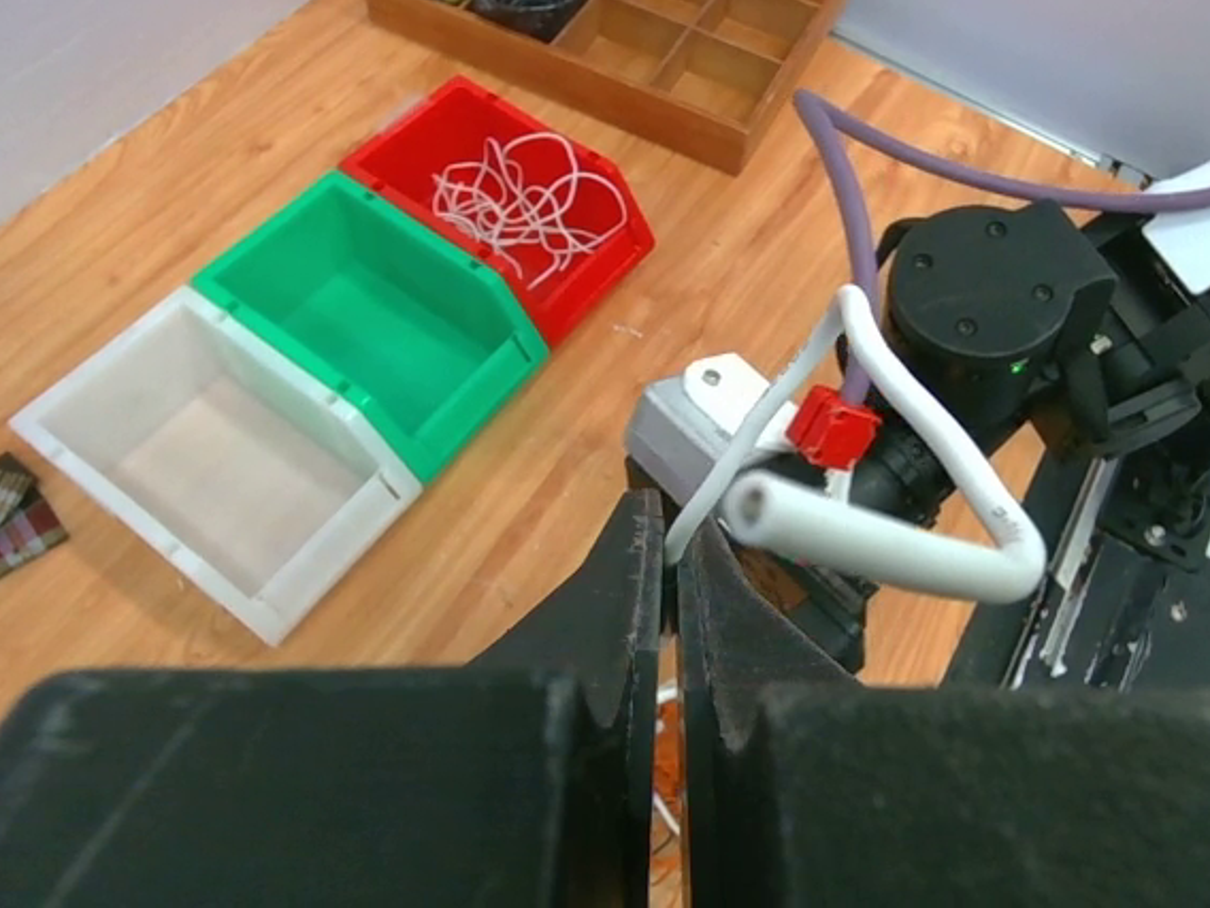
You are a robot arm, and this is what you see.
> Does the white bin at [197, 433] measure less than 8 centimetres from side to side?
No
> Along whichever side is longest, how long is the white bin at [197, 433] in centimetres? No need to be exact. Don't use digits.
Nineteen centimetres
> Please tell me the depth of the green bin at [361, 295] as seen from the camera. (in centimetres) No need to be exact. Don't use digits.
Sixty-four centimetres
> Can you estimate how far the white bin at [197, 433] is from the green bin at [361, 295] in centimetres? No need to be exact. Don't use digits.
Fourteen centimetres
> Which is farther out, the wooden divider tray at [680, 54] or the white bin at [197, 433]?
The wooden divider tray
